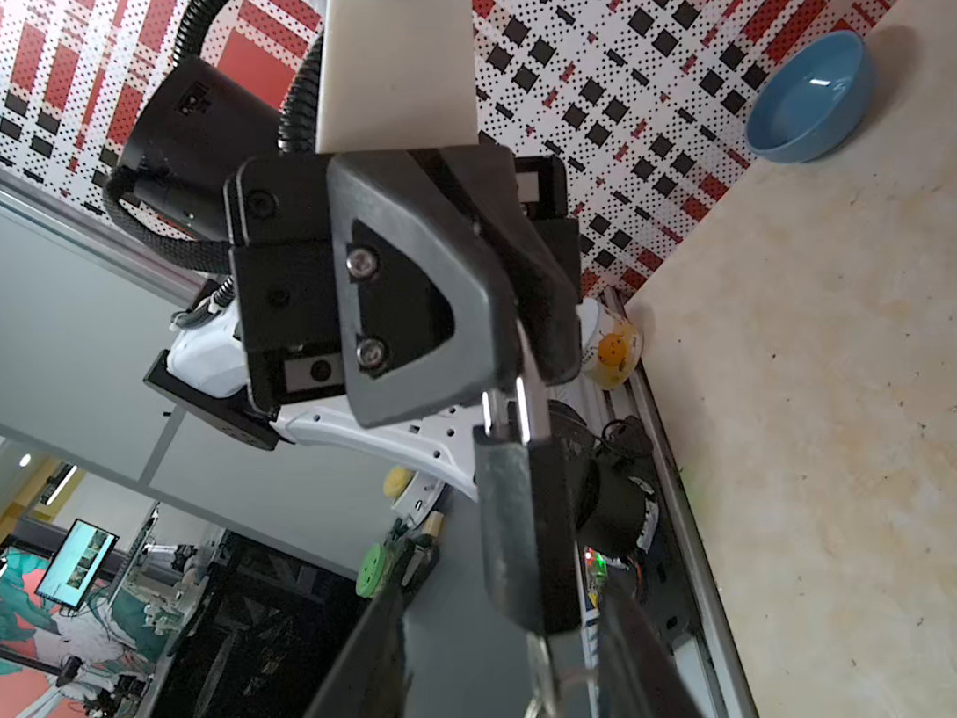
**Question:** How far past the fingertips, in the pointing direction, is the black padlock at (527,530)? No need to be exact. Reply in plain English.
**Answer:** Around 5 mm forward.

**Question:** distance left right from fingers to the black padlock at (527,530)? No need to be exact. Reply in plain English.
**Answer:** 7 mm right to line up with the black padlock at (527,530).

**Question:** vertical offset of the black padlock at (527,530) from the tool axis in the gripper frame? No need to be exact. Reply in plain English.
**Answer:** Should be 13 mm up.

